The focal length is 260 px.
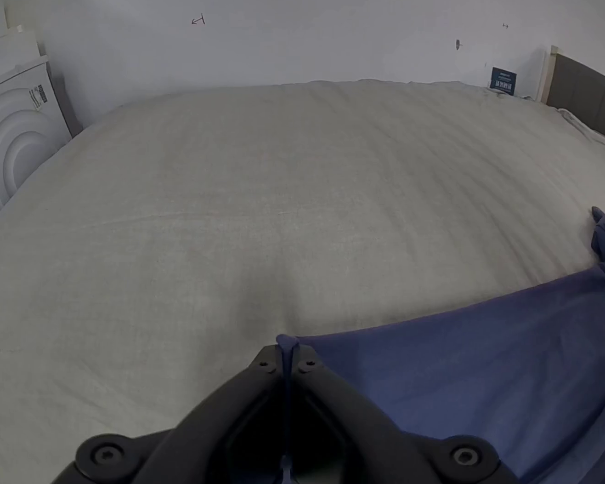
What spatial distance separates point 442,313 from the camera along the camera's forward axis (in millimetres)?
177

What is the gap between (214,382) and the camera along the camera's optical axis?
0.160 m

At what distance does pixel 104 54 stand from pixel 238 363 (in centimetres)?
112.7

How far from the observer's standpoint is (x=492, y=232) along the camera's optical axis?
0.252m

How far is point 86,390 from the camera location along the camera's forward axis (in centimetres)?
13.9

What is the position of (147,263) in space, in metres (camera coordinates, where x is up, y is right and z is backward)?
(-0.023, -0.154, -0.229)

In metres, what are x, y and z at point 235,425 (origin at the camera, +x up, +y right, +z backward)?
(-0.051, -0.018, -0.059)

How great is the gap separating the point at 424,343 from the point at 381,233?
0.125 metres

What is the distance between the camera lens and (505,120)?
530mm

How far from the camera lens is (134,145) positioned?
435 millimetres

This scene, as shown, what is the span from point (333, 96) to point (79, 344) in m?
0.684

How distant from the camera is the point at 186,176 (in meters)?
0.333

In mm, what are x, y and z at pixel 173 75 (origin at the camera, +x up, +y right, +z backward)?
(604, -460, -738)

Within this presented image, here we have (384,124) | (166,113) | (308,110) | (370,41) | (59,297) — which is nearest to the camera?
(59,297)

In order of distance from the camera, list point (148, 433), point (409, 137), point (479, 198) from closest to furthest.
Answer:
point (148, 433) → point (479, 198) → point (409, 137)

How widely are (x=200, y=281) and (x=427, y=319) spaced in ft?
0.609

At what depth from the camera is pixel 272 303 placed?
20.4cm

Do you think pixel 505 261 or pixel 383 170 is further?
pixel 383 170

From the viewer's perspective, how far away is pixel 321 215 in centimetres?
27.2

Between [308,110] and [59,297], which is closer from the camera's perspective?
[59,297]

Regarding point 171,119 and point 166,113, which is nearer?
point 171,119

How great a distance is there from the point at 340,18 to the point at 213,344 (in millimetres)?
991

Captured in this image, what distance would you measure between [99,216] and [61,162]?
15.05 inches
